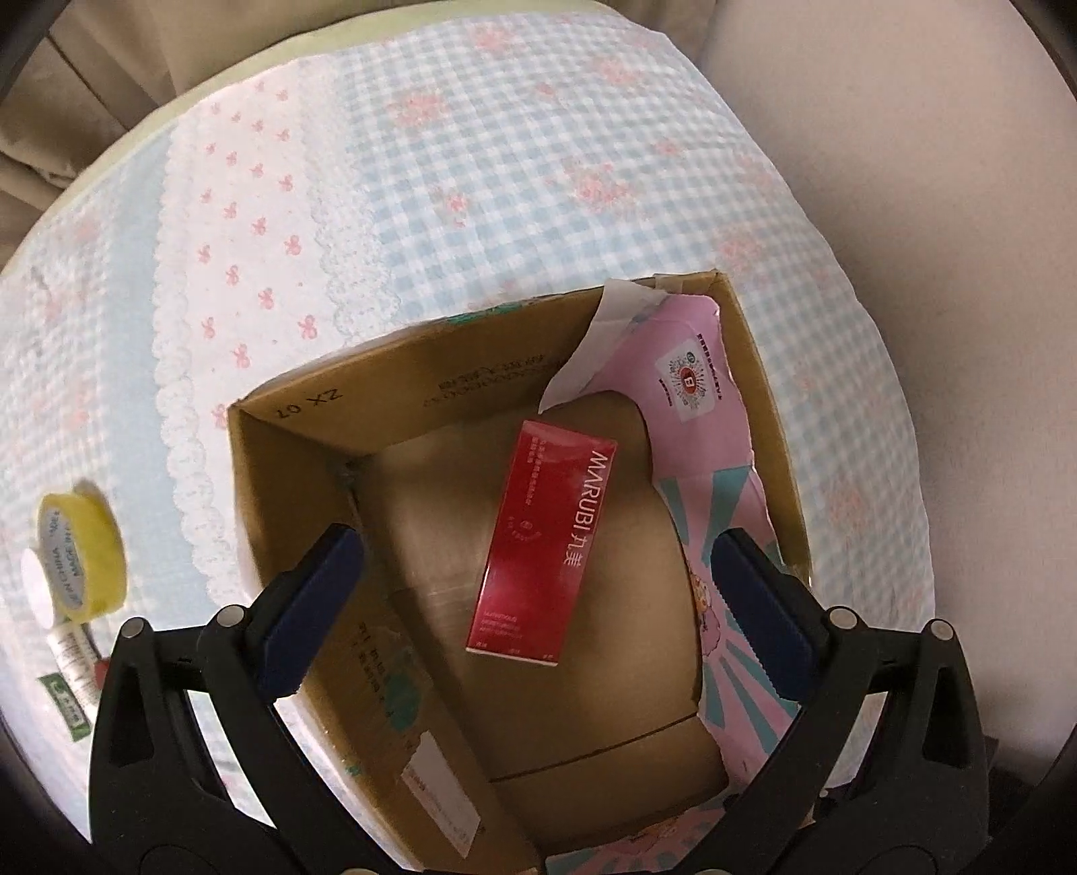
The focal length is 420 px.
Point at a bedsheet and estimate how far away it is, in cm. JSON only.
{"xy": [330, 202], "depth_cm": 22.6}
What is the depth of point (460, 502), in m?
0.207
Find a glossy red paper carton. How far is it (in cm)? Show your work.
Position in the image: (559, 472)
Edges: (493, 534), (587, 557)
Size in the image = √((587 - 493)² + (557 - 534)²) = 97 px
True size ≈ 4.2 cm
Depth = focal length × true size / size in the image = 420 × 4.2 / 97 = 18.2 cm
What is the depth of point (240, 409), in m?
0.112
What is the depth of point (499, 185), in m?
0.239
